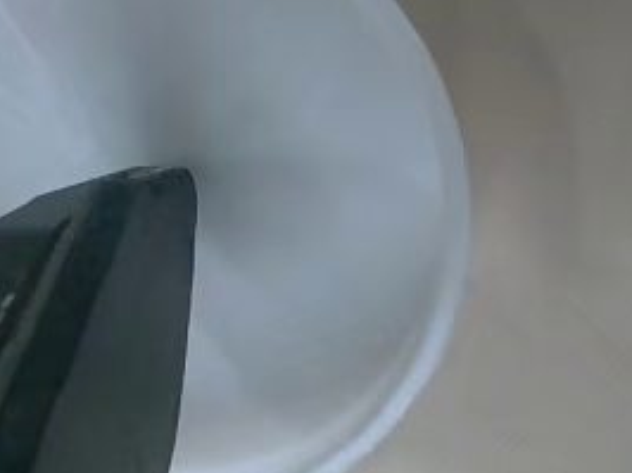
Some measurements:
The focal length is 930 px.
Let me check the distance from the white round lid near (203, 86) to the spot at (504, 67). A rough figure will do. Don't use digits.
Three centimetres.
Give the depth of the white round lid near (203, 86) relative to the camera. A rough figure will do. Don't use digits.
Ten centimetres.
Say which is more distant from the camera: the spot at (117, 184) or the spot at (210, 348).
The spot at (210, 348).
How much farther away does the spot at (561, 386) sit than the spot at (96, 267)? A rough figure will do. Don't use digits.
Four centimetres.
